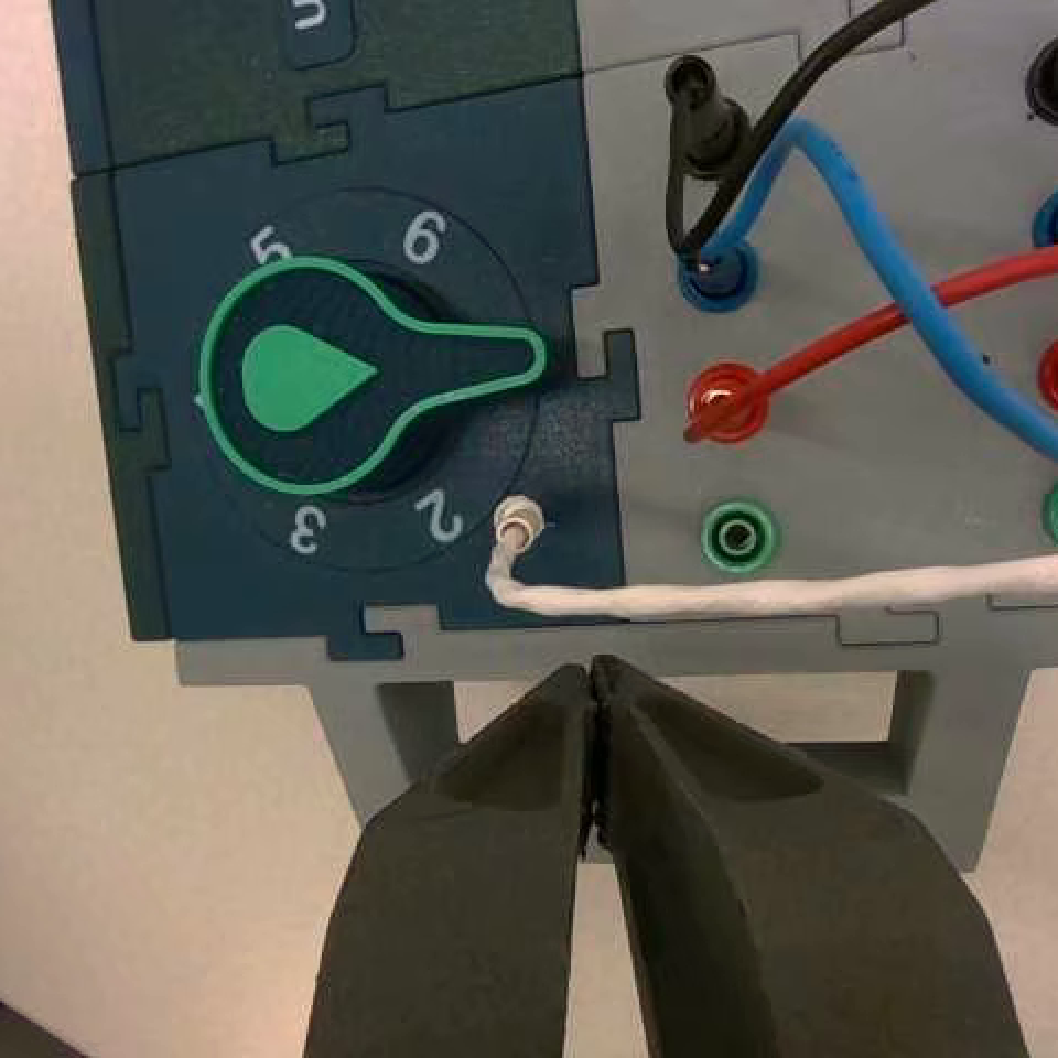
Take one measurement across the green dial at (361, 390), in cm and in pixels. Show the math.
True size ≈ 3.7 cm
Endpoints: (325, 494), (393, 299)
Apparent size = √((393 - 325)² + (494 - 299)²) = 207 px
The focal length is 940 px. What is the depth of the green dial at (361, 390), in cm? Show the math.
Distance from the camera = focal length × true size / apparent size = 940 × 3.7 / 207 = 16.8 cm
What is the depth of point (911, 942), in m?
0.071
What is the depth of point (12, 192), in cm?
30.6
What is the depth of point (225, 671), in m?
0.204
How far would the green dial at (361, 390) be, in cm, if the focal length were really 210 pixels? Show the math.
Distance from the camera = focal length × true size / apparent size = 210 × 3.7 / 207 = 3.8 cm
